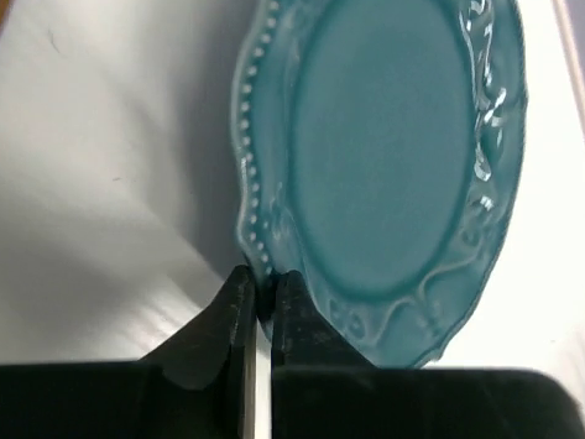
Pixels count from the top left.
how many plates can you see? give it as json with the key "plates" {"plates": 1}
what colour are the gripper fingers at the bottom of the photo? black
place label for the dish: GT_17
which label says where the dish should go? the dish should go to GT_17.
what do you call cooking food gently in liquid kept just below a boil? simmering
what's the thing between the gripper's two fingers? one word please plate
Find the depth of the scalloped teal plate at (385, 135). About 20.0 centimeters.
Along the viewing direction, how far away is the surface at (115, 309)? Approximately 14.2 centimeters.
